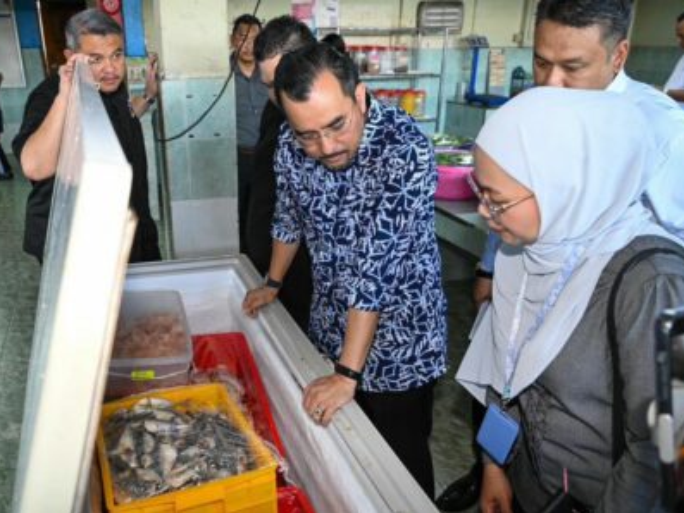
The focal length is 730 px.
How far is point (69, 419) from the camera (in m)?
0.816
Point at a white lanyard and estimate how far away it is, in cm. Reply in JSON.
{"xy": [538, 319], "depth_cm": 141.3}
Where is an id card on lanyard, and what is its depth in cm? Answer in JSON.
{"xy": [495, 414], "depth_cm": 154.1}
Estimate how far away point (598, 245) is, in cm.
130.4
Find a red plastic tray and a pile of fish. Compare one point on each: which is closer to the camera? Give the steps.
Red plastic tray: at (243, 372), depth: about 194.8 cm
Pile of fish: at (171, 448), depth: about 155.3 cm
Depths: 155.3 < 194.8
Answer: pile of fish
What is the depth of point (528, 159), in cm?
127.7
